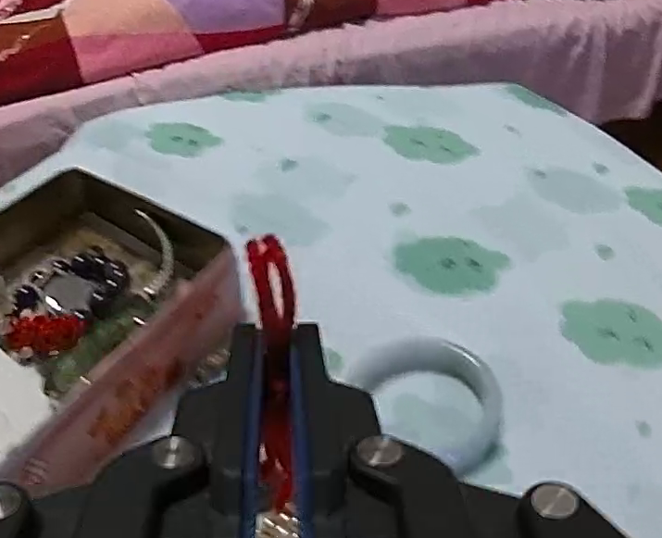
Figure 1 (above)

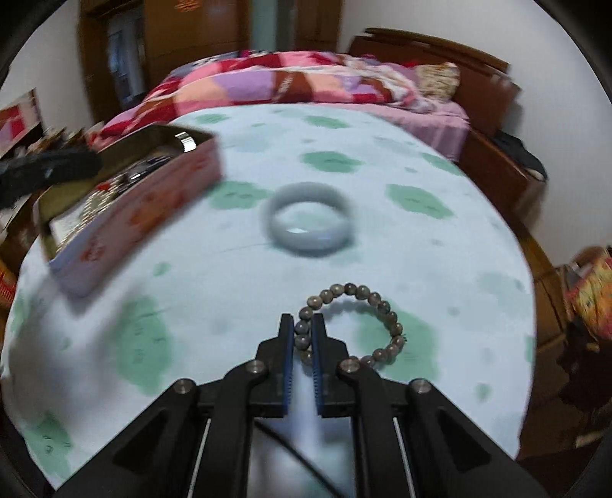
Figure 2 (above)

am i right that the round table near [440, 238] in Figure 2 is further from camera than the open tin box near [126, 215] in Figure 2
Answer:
yes
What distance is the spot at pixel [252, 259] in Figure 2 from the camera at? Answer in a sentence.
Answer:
By my estimate, the spot at pixel [252, 259] in Figure 2 is 6.6in from the camera.
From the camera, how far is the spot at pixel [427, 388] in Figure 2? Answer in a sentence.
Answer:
The spot at pixel [427, 388] in Figure 2 lies at roughly 2.5in from the camera.
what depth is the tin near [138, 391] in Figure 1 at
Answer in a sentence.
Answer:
The camera is separated from the tin near [138, 391] in Figure 1 by 9.7in.
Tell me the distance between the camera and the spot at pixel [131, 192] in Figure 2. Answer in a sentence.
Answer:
The range from the camera to the spot at pixel [131, 192] in Figure 2 is 5.5in.
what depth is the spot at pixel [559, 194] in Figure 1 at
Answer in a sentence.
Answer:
The spot at pixel [559, 194] in Figure 1 has a depth from the camera of 14.0in.
